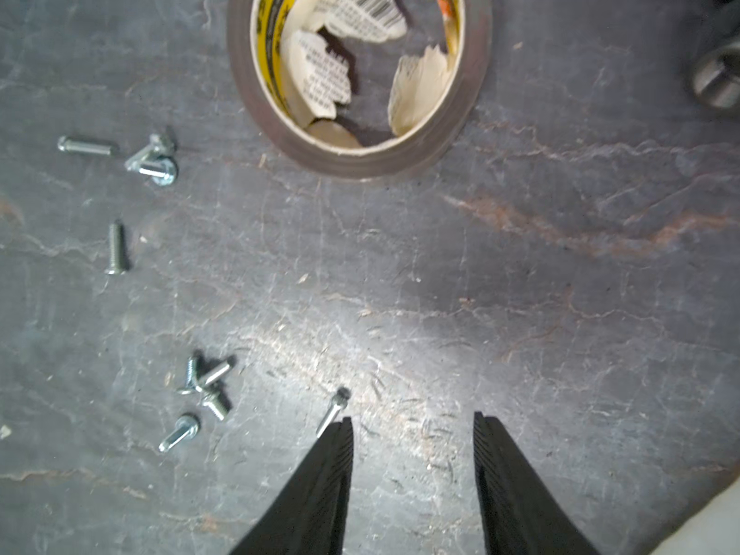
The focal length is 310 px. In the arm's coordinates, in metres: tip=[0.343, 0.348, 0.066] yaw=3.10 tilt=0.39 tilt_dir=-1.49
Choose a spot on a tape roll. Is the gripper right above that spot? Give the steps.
Tape roll: pixel (405, 155)
Spot straight below the gripper: (420, 373)
Gap right in the image ≈ -0.006 m
Gap up in the image ≈ 0.089 m
Image right, in the arm's axes = (cos(yaw), sin(yaw)) = (cos(3.10), sin(3.10)) = (-0.999, 0.042)
Image up, in the arm's axes = (-sin(yaw), cos(yaw)) = (-0.042, -0.999)
Move = gap right × image right + gap up × image up = -0.006 × (-0.999, 0.042) + 0.089 × (-0.042, -0.999) = (0.002, -0.089) m
New position = tip + move = (0.343, 0.348) + (0.002, -0.089) = (0.345, 0.259) m
Distance to move = √(0.002² + (-0.089)²) = 0.089 m
Lined up (within 0.02 m)? 0.089 ≥ 0.02, so no
